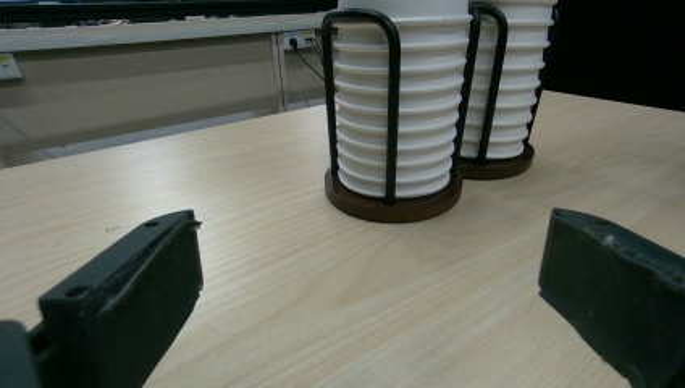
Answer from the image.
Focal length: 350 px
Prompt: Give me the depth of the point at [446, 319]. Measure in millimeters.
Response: 164 mm.

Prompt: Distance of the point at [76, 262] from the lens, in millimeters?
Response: 207 mm.

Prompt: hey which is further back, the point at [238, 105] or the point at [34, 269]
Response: The point at [238, 105].

